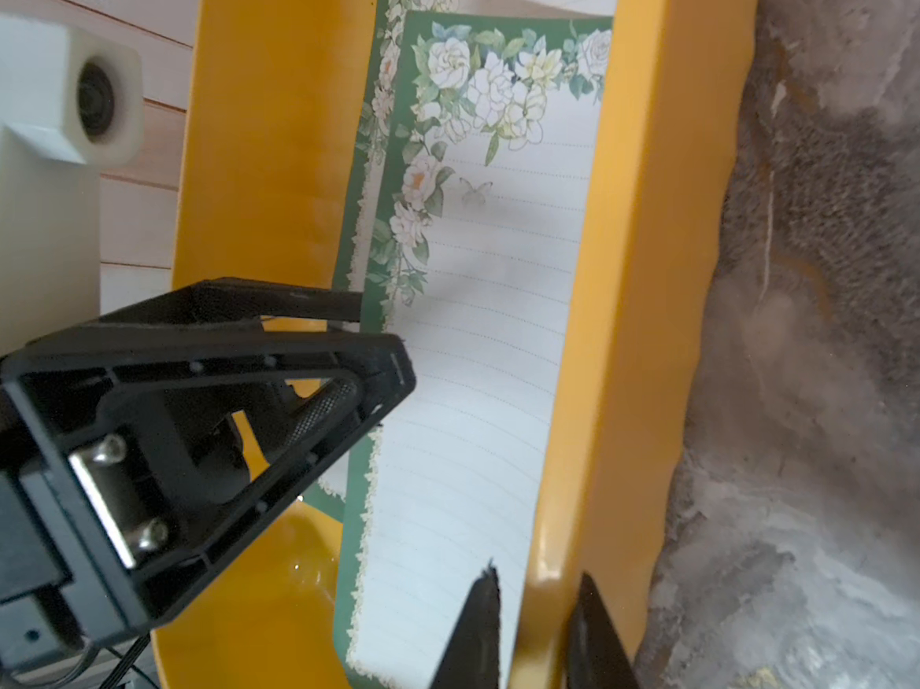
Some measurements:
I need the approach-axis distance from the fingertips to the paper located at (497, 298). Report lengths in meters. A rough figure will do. 0.10 meters
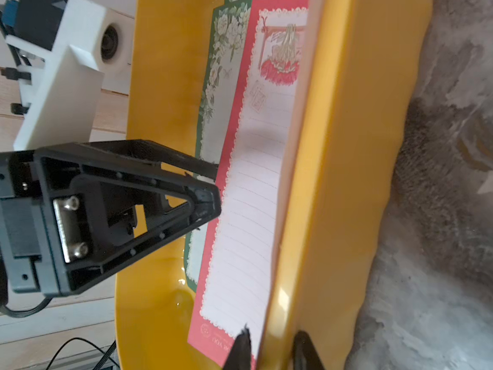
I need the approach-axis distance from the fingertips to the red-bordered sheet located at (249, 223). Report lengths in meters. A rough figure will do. 0.10 meters
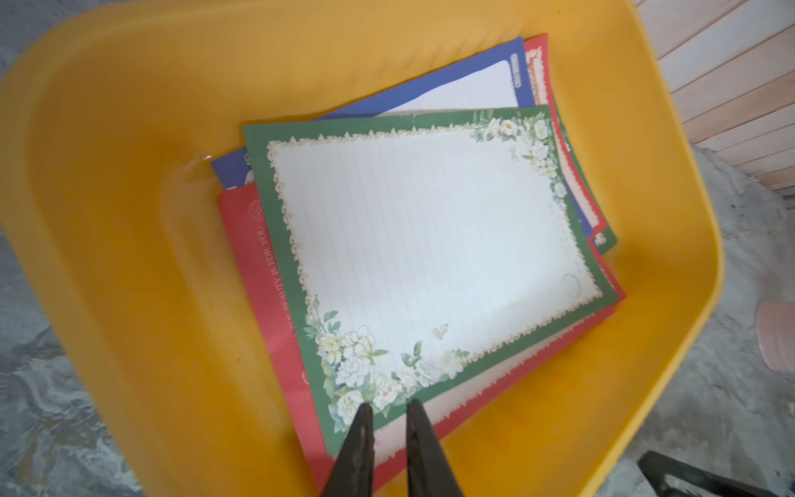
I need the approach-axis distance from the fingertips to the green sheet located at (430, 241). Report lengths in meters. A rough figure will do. 0.10 meters
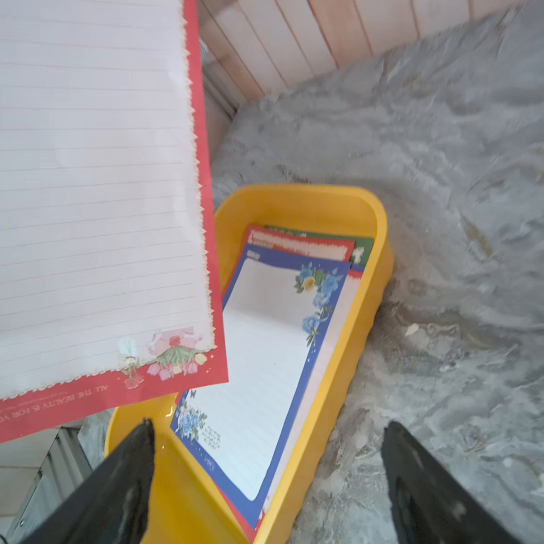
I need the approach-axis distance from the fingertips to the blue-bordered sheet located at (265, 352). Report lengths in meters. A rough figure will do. 0.22 meters
